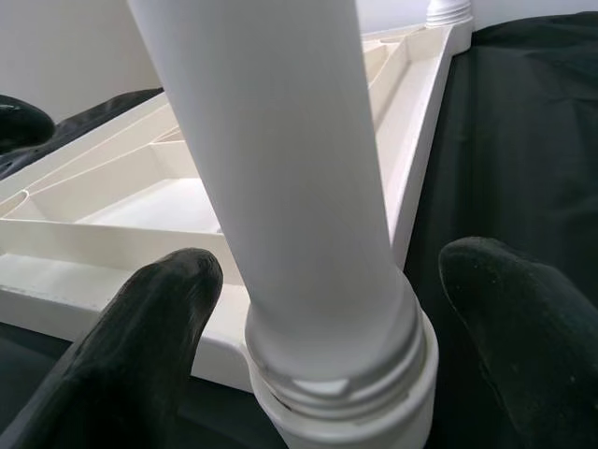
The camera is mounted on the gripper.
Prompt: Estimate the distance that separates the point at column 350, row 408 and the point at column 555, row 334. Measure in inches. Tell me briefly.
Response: approx 1.7 in

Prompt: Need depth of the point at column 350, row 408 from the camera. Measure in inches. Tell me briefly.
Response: Estimated at 3.2 in.

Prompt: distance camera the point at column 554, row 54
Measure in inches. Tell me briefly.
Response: Estimated at 14.3 in.

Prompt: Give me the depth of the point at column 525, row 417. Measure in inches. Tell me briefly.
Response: 2.6 in from the camera.

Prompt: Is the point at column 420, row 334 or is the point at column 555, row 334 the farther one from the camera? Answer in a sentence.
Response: It would be the point at column 420, row 334.

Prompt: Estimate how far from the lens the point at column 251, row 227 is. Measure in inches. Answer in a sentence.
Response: It's 2.9 in away.

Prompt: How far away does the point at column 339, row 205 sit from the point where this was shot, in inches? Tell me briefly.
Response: About 2.7 in from the camera.

